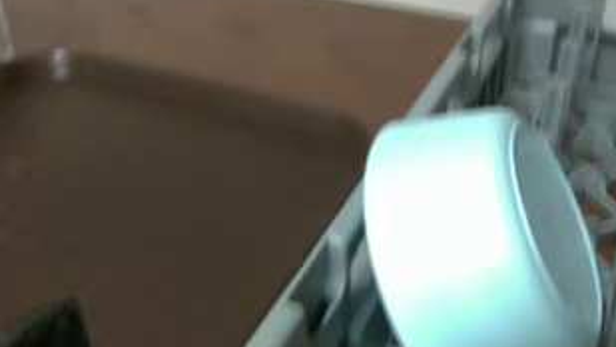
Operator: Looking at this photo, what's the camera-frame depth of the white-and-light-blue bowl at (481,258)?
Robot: around 20.3 cm
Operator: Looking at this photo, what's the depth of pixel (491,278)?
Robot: around 20.1 cm
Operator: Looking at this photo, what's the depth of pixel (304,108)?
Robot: around 46.8 cm
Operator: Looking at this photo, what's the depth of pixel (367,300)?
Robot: around 26.0 cm
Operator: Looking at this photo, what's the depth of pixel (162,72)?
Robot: around 51.2 cm
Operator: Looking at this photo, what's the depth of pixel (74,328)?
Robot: around 9.5 cm
